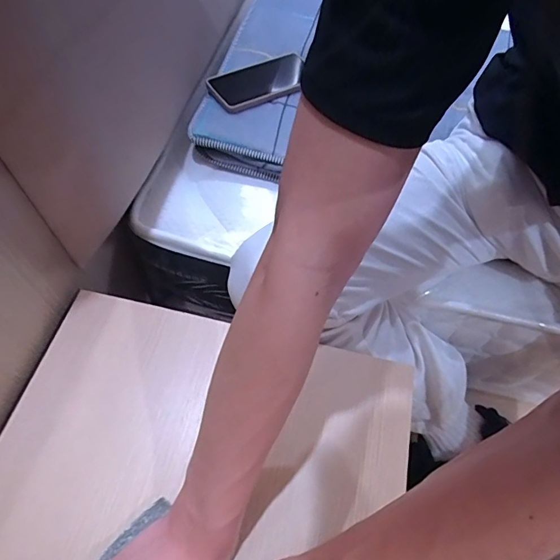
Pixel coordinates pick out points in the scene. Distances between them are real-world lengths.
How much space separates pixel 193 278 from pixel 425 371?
336mm

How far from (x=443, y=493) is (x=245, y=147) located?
18.50 inches

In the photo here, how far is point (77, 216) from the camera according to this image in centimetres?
47.5

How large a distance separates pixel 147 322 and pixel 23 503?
0.673 ft

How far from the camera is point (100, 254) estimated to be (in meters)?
0.53

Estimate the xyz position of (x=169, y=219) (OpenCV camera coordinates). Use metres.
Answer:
(-0.152, -0.083, 0.573)

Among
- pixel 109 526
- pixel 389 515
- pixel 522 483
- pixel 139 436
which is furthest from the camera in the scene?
pixel 139 436

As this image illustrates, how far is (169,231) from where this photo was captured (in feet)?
1.85

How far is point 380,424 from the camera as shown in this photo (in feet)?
1.43

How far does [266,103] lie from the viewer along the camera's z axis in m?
0.62

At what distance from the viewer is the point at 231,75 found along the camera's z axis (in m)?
0.65

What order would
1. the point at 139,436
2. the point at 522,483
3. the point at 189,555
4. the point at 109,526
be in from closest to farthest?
the point at 522,483
the point at 189,555
the point at 109,526
the point at 139,436

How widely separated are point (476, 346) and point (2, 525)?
0.59m

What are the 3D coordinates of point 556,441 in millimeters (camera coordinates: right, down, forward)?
(153, 89, 232)

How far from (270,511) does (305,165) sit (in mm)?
321

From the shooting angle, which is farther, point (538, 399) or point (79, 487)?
point (538, 399)

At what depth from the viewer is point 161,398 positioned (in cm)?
45.2

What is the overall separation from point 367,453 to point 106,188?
0.42m

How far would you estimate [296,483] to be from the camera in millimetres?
404

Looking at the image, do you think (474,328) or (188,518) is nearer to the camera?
(188,518)

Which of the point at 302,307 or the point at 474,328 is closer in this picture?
the point at 302,307

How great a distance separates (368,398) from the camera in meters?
0.45

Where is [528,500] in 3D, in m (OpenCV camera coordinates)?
(0.135, 0.120, 0.227)
